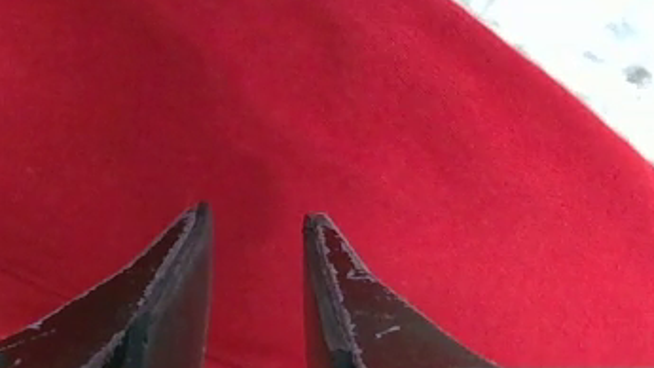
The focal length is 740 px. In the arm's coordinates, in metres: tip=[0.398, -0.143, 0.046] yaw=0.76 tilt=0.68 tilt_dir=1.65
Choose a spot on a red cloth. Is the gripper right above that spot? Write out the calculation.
Red cloth: at (16, 6)
Going straight down, the gripper lands at: (203, 173)
Offset right in the image ≈ -0.037 m
Offset up in the image ≈ 0.042 m
Image right, in the arm's axes = (cos(yaw), sin(yaw)) = (cos(0.76), sin(0.76)) = (0.725, 0.689)
Image up, in the arm's axes = (-sin(yaw), cos(yaw)) = (-0.689, 0.725)
Move = offset right × image right + offset up × image up = -0.037 × (0.725, 0.689) + 0.042 × (-0.689, 0.725) = (-0.056, 0.005) m
Target = tip + move = (0.398, -0.143) + (-0.056, 0.005) = (0.342, -0.138) m
Length of the move = √((-0.056)² + 0.005²) = 0.056 m
Lined up (within 0.02 m)? 0.056 ≥ 0.02, so no
